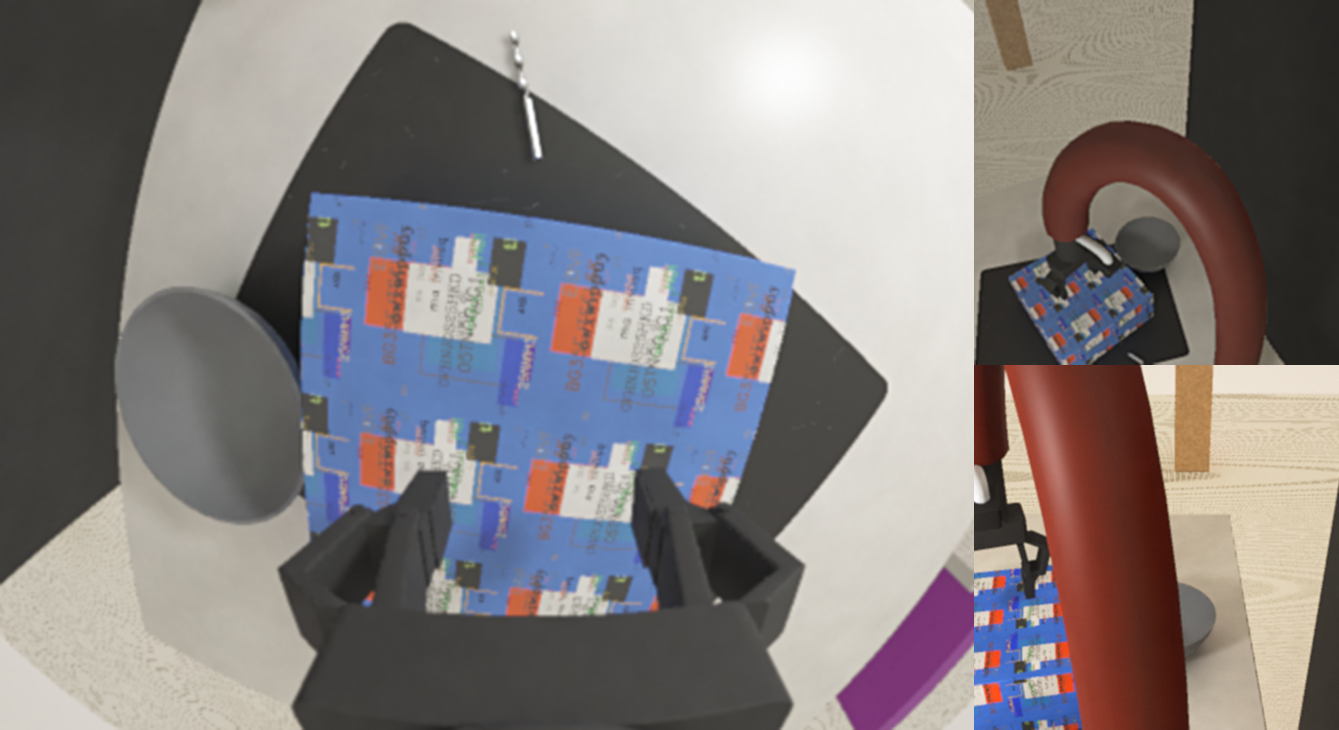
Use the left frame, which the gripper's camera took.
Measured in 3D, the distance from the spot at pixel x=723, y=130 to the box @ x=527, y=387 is 191 millimetres.
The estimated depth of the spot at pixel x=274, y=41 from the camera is 240 millimetres.
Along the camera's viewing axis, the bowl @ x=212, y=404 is 311 millimetres out.
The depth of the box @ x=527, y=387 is 198 millimetres.
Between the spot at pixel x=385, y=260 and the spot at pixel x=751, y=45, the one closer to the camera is the spot at pixel x=385, y=260.
